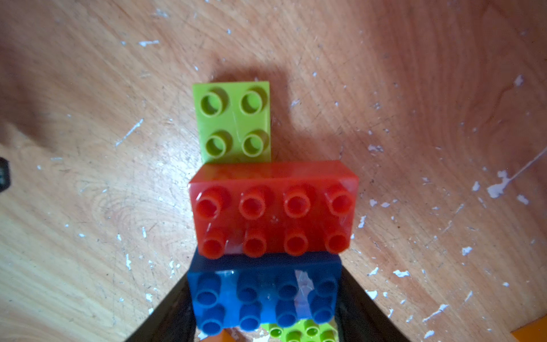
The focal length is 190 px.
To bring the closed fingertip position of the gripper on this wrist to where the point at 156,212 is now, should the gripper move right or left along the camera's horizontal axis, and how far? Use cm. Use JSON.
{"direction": "left", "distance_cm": 6.9}

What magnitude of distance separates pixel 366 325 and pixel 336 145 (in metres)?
0.074

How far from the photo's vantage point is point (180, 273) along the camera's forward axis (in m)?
0.132

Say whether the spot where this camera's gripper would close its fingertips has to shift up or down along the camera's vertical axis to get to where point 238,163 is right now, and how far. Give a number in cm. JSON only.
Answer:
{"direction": "up", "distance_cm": 5.2}

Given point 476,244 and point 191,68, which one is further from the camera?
point 476,244

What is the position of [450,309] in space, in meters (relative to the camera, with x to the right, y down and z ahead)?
(0.143, 0.104, 0.150)

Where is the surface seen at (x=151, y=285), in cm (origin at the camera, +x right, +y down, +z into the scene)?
(-8.2, 7.9, 13.6)

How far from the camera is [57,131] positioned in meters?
0.102

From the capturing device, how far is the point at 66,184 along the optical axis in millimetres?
111

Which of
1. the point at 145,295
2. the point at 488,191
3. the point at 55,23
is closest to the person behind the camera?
the point at 55,23

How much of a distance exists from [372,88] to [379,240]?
0.090 metres

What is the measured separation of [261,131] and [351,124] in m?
0.052

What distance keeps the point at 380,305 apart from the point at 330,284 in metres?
0.104

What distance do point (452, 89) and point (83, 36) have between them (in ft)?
0.597

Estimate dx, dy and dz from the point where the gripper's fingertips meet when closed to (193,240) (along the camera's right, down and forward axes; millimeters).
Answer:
(-49, -6, 29)

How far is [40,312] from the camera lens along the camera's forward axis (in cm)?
14.3

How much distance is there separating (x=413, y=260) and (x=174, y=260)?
165 mm

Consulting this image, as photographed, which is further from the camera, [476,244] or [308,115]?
[476,244]

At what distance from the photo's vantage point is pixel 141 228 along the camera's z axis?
4.76 inches

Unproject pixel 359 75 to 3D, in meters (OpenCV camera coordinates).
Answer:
(0.046, -0.042, 0.096)

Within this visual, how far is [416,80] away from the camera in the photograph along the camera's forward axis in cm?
9.7

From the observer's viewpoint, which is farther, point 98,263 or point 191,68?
point 98,263

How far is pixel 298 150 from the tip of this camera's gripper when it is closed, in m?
0.063

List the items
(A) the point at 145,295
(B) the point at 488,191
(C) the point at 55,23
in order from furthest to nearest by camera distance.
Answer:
(A) the point at 145,295, (B) the point at 488,191, (C) the point at 55,23

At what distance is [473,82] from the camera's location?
9.8 centimetres

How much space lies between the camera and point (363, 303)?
0.216 feet

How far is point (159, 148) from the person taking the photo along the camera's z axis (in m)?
0.105
